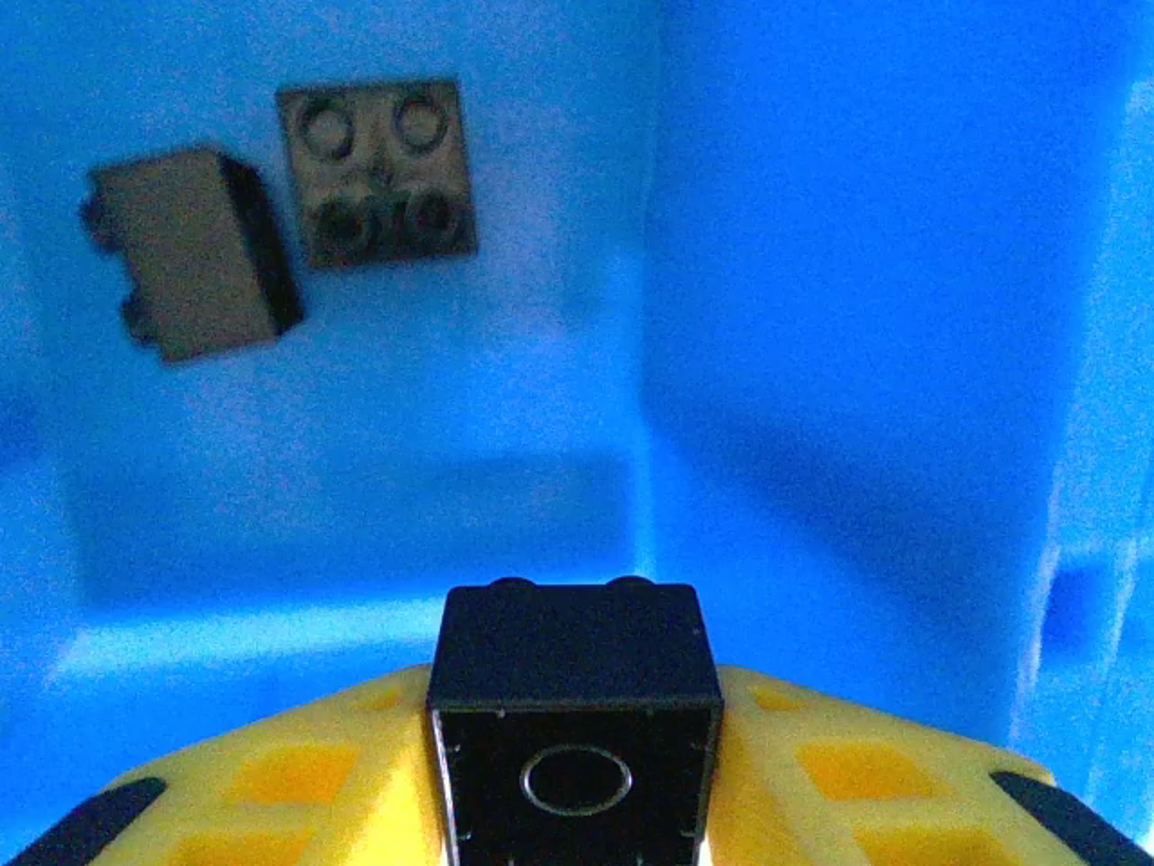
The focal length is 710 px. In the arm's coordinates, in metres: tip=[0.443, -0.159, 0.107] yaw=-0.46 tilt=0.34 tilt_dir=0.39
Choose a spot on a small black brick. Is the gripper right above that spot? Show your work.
Small black brick: at (572, 650)
Spot straight below the gripper: (572, 703)
Offset right in the picture ~ -0.003 m
Offset up in the picture ~ 0.013 m
Picture right, in the arm's axes = (cos(yaw), sin(yaw)) = (cos(-0.46), sin(-0.46)) = (0.896, -0.444)
Picture up, in the arm's axes = (-sin(yaw), cos(yaw)) = (0.444, 0.896)
Move = offset right * picture right + offset up * picture up = -0.003 * (0.896, -0.444) + 0.013 * (0.444, 0.896) = (0.003, 0.013) m
New position = tip + move = (0.443, -0.159) + (0.003, 0.013) = (0.446, -0.146) m
Length of the move = sqrt(0.003**2 + 0.013**2) = 0.013 m
Lined up (within 0.02 m)? 0.013 < 0.02, so yes
